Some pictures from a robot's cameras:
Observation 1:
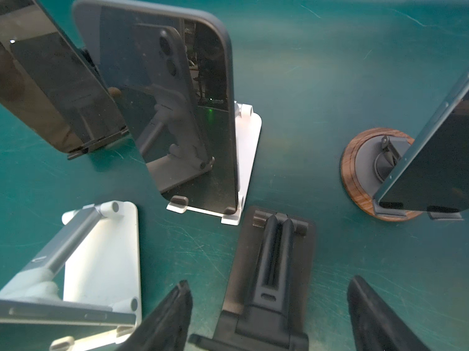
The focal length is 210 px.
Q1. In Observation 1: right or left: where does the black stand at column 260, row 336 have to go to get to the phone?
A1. left

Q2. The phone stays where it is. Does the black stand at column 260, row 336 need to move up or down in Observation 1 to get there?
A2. up

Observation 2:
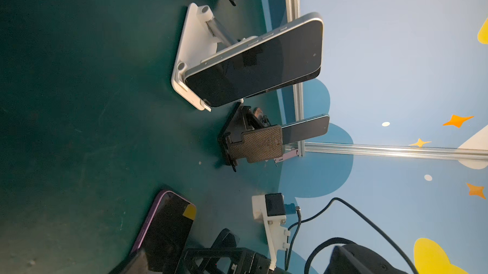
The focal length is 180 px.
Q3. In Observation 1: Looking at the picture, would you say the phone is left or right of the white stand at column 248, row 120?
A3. left

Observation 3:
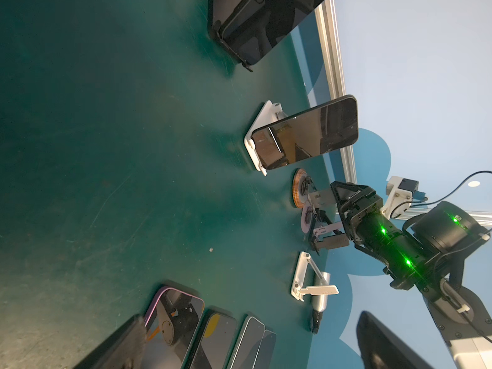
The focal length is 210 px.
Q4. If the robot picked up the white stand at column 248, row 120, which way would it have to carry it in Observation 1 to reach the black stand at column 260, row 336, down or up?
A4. down

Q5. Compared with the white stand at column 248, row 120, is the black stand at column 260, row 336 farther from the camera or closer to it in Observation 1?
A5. closer

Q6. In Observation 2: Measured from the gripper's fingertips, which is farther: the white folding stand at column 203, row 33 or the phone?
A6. white folding stand

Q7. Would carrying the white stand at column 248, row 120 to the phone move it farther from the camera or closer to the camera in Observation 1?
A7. closer

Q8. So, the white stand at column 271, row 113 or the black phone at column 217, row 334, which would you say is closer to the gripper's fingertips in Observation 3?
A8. black phone

